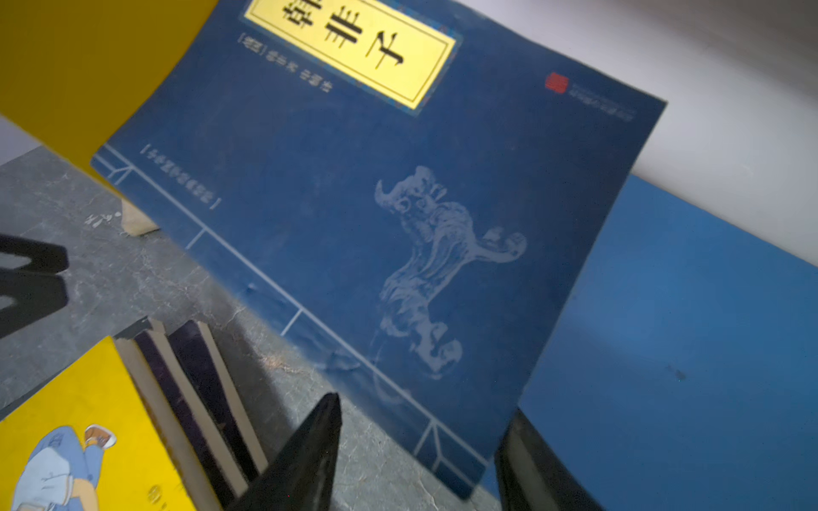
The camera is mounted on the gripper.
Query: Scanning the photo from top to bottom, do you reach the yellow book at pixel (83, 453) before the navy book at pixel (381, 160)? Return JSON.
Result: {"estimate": "no"}
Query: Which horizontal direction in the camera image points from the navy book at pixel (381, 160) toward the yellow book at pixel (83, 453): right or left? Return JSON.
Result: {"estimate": "left"}
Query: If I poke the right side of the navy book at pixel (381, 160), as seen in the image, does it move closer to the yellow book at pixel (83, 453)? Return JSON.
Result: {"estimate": "yes"}
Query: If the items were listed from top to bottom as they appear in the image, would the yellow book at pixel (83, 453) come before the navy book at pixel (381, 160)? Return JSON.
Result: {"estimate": "no"}
